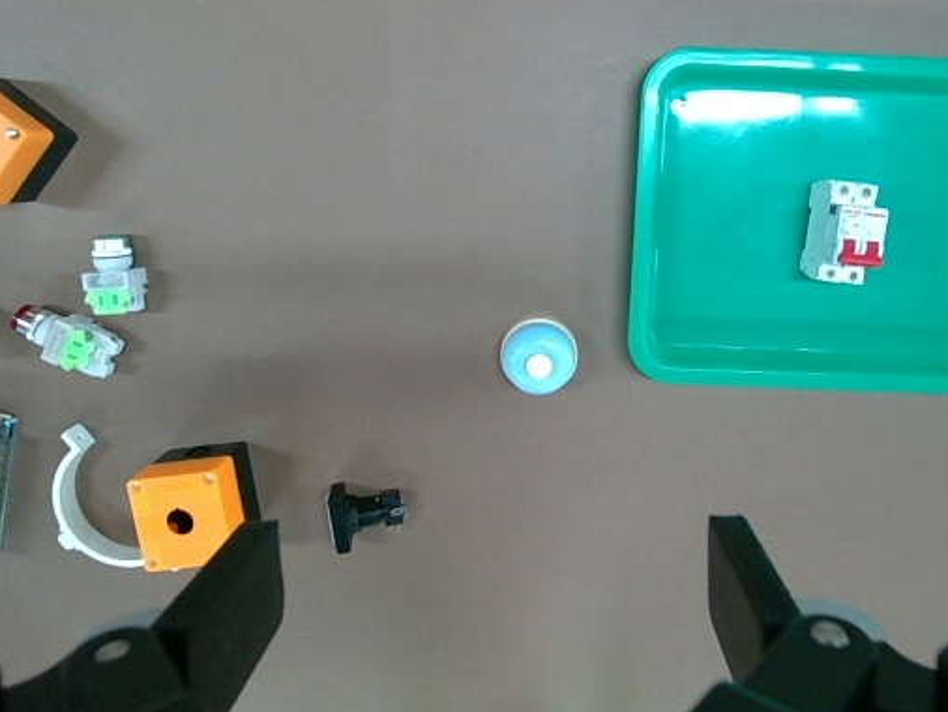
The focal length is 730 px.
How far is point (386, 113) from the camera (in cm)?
59.1
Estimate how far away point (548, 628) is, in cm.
65.4
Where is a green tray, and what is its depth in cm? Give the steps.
Location: (688, 190)
Edge pixels: (841, 389), (857, 54)
Size in the image = sqrt((857 - 841)**2 + (389 - 54)**2) = 335 px
Actual size ~ 26.8 cm
Distance = focal length * actual size / size in the image = 730 * 26.8 / 335 = 58.4 cm
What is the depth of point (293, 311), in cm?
61.5
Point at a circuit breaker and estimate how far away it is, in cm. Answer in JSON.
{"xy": [847, 233], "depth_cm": 53.6}
